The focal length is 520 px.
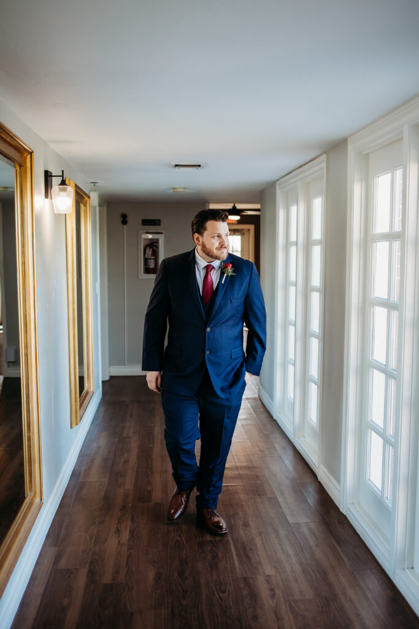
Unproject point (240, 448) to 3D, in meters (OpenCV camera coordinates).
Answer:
(0.25, 1.06, 4.16)

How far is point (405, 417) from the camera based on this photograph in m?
2.34

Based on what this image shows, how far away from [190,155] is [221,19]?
6.85ft

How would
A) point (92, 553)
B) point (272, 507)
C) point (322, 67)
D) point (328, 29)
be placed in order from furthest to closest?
point (272, 507) > point (92, 553) > point (322, 67) > point (328, 29)

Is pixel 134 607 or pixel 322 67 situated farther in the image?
pixel 134 607

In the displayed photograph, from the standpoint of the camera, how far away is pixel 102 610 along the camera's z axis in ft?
7.18

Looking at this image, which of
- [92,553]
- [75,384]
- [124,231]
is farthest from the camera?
[124,231]

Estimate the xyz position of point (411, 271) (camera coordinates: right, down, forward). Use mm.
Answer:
(876, -185, 2279)

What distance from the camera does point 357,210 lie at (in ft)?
9.57

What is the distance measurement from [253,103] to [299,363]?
2360 millimetres

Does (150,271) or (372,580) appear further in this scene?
(150,271)

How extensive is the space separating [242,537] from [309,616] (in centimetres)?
69

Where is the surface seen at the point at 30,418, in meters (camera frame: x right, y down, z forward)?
(-0.89, 0.52, 2.61)

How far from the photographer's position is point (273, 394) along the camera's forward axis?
5.02m

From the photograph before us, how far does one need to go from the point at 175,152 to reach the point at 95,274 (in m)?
2.39

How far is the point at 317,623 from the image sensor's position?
2111 millimetres

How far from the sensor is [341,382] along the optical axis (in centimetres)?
314

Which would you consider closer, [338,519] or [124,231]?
[338,519]

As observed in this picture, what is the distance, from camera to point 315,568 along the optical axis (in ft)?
8.18

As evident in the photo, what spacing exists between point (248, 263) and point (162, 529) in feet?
5.06

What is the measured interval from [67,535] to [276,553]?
112 cm

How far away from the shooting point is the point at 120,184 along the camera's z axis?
198 inches

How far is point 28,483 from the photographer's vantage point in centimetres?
262
